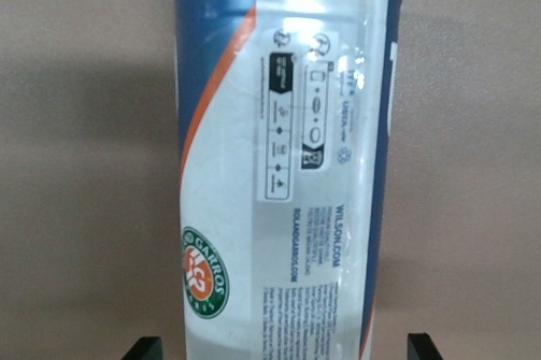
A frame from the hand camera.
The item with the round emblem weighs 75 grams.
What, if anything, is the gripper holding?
Nothing
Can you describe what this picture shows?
A white and blue Wilson Roland Garros container with orange trim is against a plain brown surface, with two dark gripper tips at the bottom edge.
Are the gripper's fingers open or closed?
The gripper is open.
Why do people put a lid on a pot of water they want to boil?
A lid traps heat so the water boils faster.
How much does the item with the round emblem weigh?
75 grams
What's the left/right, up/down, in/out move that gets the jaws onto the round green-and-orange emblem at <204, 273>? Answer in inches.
0.9 in left / 1.6 in up / 1.4 in back
